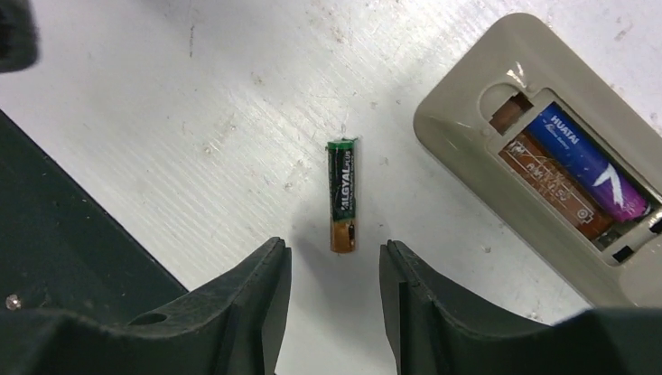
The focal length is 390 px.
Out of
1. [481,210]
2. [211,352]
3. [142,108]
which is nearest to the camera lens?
[211,352]

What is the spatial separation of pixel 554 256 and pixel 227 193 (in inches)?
4.89

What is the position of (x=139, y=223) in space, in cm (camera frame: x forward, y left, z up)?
(17.8, 8.6, -1.6)

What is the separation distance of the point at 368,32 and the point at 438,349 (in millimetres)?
108

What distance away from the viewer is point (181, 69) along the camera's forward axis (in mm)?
156

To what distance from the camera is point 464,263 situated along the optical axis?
0.149 meters

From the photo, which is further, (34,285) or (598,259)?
(34,285)

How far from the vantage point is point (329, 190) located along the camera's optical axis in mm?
154

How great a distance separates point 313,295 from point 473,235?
0.232ft

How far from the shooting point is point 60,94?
0.171m

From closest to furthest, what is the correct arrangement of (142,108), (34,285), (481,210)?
(481,210)
(142,108)
(34,285)

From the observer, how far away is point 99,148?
0.173 m

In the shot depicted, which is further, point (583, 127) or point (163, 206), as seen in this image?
point (163, 206)

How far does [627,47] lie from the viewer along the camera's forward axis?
4.75 inches

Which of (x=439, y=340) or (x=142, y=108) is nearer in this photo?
(x=439, y=340)

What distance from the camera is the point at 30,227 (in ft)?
0.629

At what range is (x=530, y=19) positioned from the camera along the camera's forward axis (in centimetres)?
11.2

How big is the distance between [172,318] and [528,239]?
108mm

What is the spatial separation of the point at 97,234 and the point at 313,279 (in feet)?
0.346

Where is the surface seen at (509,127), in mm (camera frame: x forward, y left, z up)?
(115, -53, 18)

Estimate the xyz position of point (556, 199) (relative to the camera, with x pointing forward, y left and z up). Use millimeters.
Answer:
(120, -71, -4)

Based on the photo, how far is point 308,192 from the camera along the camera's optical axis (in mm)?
157
